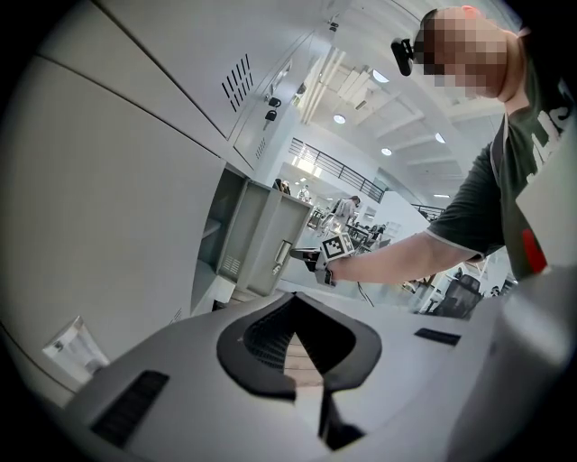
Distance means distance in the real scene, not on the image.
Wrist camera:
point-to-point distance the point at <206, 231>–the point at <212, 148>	32 cm
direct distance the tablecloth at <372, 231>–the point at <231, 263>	no tablecloth in view
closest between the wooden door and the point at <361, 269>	not in view
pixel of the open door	<262, 239>
